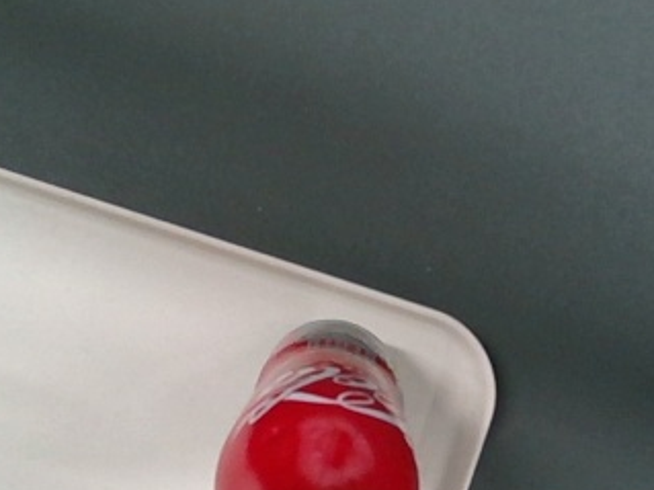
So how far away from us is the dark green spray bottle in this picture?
There isn't a dark green spray bottle in this view.
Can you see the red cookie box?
nope
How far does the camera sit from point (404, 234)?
0.340 meters
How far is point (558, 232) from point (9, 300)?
0.237 meters
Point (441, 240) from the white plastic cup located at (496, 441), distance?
I can't answer that: there isn't a white plastic cup in the photo.
